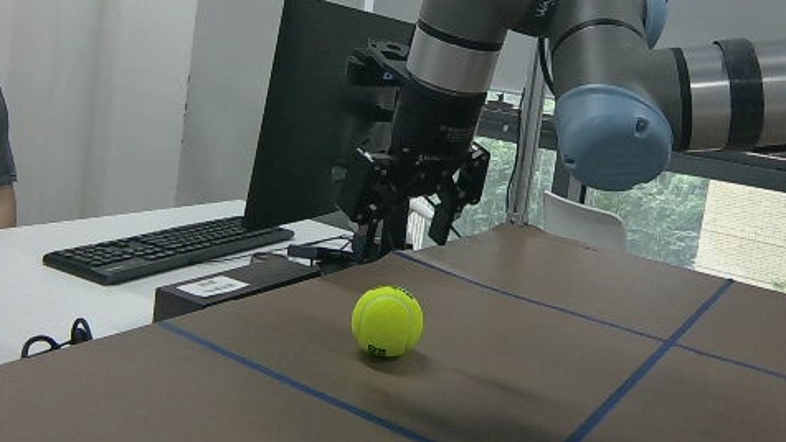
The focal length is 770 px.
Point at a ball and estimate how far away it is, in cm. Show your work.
Pixel: (387, 312)
Opposite edges: (352, 321), (423, 321)
Size in the image = 423 - 352 = 71 px
Physical size ≈ 6.7 cm
Depth = focal length × physical size / size in the image = 770 × 6.7 / 71 = 72.7 cm
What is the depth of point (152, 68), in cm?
225.4
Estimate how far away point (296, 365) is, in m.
0.687
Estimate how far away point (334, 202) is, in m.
1.181
